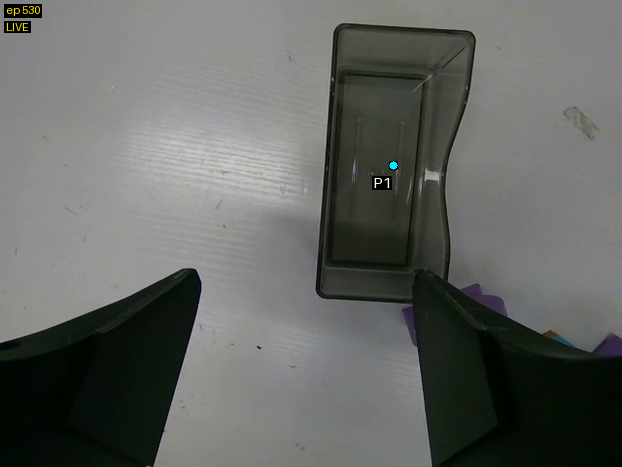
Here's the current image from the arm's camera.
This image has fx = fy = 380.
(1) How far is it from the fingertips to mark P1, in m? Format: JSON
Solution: {"value_m": 0.168}
